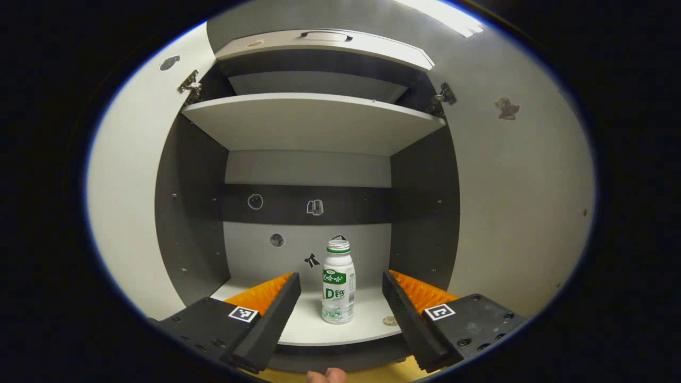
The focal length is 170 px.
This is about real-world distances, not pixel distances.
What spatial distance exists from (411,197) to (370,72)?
0.364m

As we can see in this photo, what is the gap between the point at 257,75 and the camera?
11.29 inches

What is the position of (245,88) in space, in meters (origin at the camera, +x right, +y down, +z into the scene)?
(-0.261, -0.332, 0.326)

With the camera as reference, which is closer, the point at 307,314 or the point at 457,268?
the point at 457,268

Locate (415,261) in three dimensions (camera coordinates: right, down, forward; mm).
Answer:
(180, 185, 349)

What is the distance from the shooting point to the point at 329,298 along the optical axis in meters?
0.251

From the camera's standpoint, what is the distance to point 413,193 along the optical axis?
0.384m

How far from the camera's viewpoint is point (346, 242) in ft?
0.907

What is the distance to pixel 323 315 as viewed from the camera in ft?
0.855

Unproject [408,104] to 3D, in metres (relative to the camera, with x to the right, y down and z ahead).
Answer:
(0.182, -0.268, 0.364)

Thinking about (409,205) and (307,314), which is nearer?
(307,314)

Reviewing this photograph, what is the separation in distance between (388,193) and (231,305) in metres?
0.483

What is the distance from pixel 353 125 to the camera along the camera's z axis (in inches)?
12.32

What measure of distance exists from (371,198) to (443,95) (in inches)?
14.17

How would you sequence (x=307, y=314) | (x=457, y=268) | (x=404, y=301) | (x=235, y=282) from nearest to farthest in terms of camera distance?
(x=404, y=301), (x=457, y=268), (x=307, y=314), (x=235, y=282)

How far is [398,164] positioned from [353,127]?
201 mm

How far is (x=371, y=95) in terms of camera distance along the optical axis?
0.406m

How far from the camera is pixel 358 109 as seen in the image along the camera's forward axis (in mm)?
254

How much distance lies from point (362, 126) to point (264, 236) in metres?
0.392

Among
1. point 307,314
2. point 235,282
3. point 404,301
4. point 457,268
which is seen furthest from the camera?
point 235,282

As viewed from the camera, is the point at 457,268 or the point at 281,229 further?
the point at 281,229

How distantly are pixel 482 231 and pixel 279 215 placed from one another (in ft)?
1.454

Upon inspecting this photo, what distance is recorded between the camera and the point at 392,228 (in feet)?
1.568
